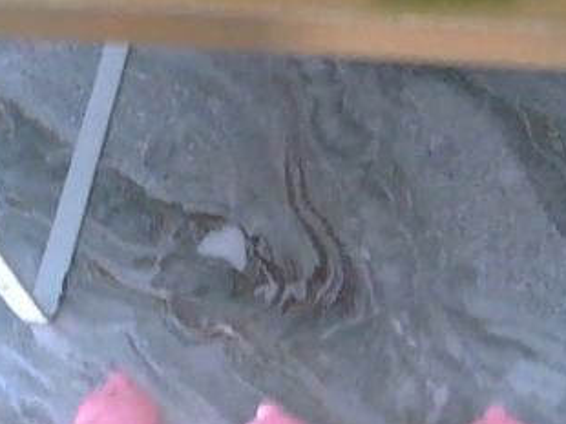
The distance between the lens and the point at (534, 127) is 33 cm.
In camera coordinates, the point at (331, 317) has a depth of 28 cm.
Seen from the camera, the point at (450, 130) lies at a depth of 33 cm.
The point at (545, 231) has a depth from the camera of 30 cm.
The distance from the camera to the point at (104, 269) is 29 cm.
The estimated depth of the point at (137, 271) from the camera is 29 cm.
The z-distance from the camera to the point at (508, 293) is 28 cm.
